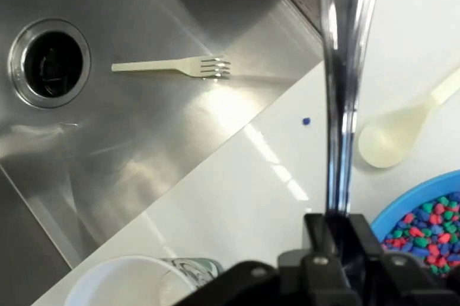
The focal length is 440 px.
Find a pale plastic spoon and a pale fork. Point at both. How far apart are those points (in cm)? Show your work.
Pale plastic spoon: pixel (393, 137), depth ≈ 31.4 cm
Pale fork: pixel (168, 65), depth ≈ 52.6 cm
Gap across the image ≈ 23.7 cm
Depth gap = 52.6 - 31.4 = 21.2 cm
Distance = sqrt(gap across the image^2 + depth gap^2) = sqrt(23.7^2 + 21.2^2) = 31.8 cm
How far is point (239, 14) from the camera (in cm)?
51.4
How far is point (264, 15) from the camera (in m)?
0.509
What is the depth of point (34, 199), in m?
0.566
